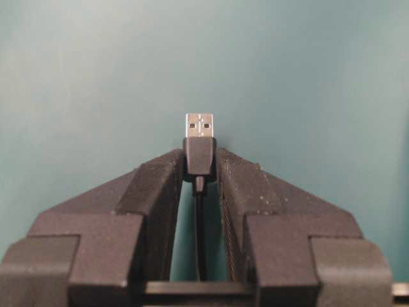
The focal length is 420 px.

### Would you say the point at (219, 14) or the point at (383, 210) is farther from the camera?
The point at (219, 14).

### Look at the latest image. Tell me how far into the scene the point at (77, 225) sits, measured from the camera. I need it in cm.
About 8.3 cm.

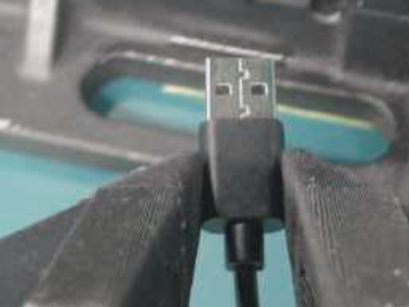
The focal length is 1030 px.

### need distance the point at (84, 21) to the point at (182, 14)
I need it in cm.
About 2.5 cm.

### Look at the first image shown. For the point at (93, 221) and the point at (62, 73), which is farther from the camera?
The point at (62, 73).

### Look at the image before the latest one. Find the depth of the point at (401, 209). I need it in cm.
About 16.5 cm.

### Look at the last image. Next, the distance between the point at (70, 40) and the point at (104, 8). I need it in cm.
About 1.1 cm.

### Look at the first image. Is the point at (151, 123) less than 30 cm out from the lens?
Yes.

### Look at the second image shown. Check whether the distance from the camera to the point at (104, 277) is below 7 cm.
No.

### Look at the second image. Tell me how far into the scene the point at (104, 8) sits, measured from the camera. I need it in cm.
About 25.5 cm.

